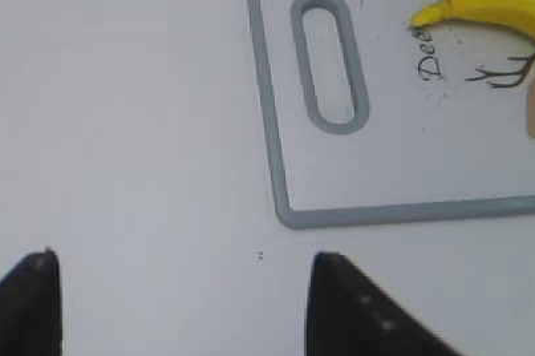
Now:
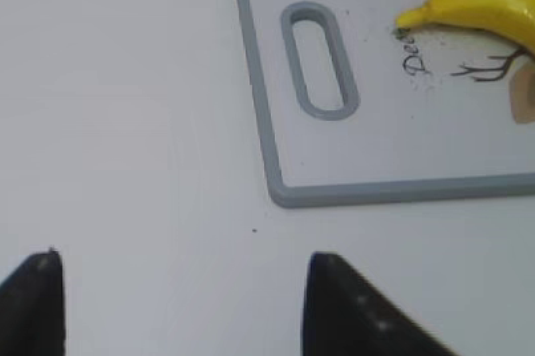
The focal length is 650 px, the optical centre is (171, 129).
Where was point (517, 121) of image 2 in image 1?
[530, 135]
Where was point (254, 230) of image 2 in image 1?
[260, 255]
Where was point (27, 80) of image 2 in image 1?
[30, 84]
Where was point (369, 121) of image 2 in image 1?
[379, 135]
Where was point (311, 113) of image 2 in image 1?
[320, 126]
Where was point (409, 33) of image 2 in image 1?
[426, 29]
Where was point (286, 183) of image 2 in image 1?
[292, 206]
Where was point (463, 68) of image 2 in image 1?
[480, 72]
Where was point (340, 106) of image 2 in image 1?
[350, 118]
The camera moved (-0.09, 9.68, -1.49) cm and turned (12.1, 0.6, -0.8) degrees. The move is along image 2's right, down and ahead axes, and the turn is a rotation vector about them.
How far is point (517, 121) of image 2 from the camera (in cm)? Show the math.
Same point in image 1: (530, 135)
Lens distortion: small
Without the rotation = (530, 135) rotated by (-12.1, -0.6, 0.8) degrees = (529, 279)
Shift in y = 279 - 121 = 158 px
Pixels from centre = 279 - 129 = 150 px
Depth = (focal length × move down - pixels from centre × move ahead) / shift = (650 × 9.68 - 150 × (-1.49)) / 158 = (6292 - (-223.5)) / 158 = 6515.5 / 158 = 41.2 cm
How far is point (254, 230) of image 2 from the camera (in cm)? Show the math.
Same point in image 1: (260, 255)
Lens distortion: small
Without the rotation = (260, 255) rotated by (-12.1, -0.6, 0.8) degrees = (256, 407)
Shift in y = 407 - 230 = 177 px
Pixels from centre = 407 - 129 = 278 px
Depth = (focal length × move down - pixels from centre × move ahead) / shift = (650 × 9.68 - 278 × (-1.49)) / 177 = (6292 - (-414.22)) / 177 = 6706.22 / 177 = 37.9 cm
